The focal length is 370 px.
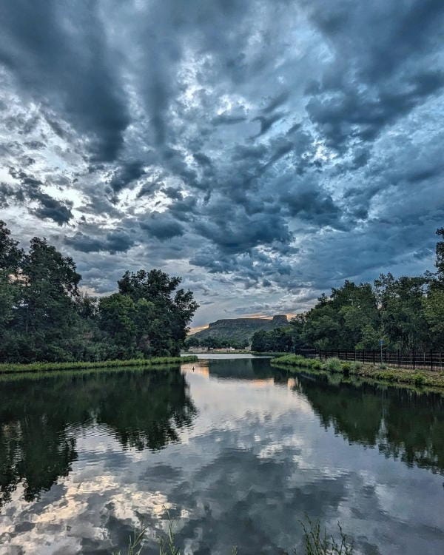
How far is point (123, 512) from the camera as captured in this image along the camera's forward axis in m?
9.57

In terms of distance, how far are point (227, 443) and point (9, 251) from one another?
64951 mm

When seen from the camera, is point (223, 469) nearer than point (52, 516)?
No

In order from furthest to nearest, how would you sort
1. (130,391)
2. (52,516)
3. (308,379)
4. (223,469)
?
(308,379) > (130,391) > (223,469) > (52,516)

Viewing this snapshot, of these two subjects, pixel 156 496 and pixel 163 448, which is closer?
pixel 156 496

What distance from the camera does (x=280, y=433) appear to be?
1809 cm

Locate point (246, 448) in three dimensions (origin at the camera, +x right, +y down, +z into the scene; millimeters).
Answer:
(1042, 7171, 15523)

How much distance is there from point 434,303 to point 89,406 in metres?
37.5

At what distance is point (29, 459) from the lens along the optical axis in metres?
13.9

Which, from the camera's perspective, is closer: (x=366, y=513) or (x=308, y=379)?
(x=366, y=513)

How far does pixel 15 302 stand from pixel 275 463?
6343 centimetres

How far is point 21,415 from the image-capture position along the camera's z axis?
22.6 meters

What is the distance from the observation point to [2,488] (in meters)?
11.1

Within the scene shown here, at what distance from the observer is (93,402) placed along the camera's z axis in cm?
2808

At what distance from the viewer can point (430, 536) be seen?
8.37 m

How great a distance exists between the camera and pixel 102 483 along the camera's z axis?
11.6m

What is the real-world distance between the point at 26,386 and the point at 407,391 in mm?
36821

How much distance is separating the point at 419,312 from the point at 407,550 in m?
48.1

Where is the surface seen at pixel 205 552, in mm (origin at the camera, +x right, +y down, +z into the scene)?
(-349, 5758, 7734)

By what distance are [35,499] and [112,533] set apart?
10.7ft

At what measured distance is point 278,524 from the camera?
29.1ft

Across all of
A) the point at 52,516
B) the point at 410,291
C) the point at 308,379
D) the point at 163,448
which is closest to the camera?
the point at 52,516

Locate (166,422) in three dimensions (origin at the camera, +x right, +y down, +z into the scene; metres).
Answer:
(-3.13, 8.14, 20.67)
